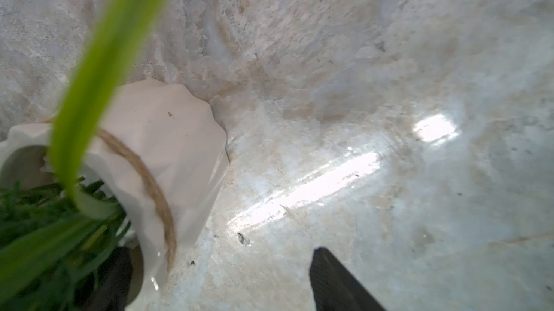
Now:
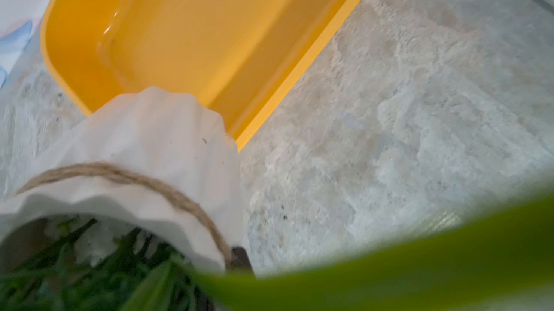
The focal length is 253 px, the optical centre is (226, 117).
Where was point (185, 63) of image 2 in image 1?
out of view
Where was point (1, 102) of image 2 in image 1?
out of view
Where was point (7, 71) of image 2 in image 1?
out of view
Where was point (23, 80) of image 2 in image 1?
out of view
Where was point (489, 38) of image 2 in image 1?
out of view
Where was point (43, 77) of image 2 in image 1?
out of view
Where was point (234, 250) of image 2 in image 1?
on the gripper
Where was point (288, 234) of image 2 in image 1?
out of view
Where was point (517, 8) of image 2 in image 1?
out of view
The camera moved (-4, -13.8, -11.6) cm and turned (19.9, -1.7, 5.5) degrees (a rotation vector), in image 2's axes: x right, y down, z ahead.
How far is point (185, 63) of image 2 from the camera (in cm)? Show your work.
In image 1: out of view, so can't triangulate
Depth by eye ≈ 30.3 cm
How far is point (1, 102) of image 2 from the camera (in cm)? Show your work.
In image 1: out of view, so can't triangulate
Depth by eye ≈ 39.6 cm
